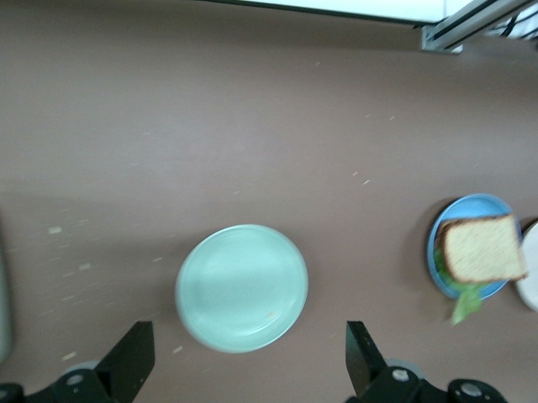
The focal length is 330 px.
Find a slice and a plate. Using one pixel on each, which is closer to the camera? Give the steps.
Slice: at (481, 247), depth: about 58.2 cm
Plate: at (241, 285), depth: about 51.5 cm
Depths: 51.5 < 58.2
Closer to the camera: plate
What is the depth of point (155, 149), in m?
0.48
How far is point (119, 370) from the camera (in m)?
0.12
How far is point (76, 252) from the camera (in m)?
0.47
